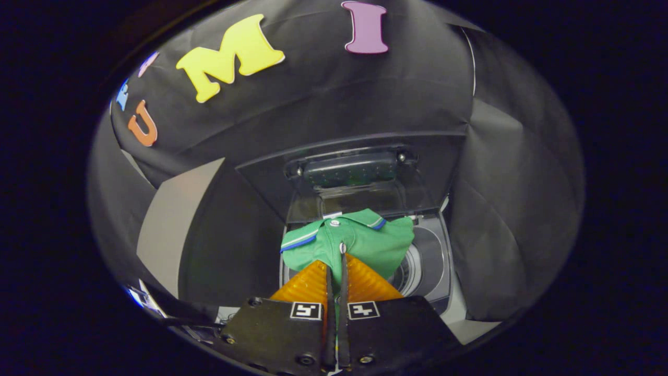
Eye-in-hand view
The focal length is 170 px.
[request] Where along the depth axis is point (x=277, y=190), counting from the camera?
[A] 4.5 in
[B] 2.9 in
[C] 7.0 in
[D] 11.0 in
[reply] D
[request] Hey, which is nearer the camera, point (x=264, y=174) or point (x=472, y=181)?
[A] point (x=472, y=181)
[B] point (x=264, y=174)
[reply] B
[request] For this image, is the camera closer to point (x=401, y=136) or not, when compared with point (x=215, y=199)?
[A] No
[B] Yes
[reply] B
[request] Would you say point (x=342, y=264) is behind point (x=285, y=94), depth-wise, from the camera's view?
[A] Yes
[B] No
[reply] B
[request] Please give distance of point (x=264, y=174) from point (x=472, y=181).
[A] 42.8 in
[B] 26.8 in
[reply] B
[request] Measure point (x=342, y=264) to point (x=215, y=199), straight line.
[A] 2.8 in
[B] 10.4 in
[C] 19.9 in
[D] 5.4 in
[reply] B
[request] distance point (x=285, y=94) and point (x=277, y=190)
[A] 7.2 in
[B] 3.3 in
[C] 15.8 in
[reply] C
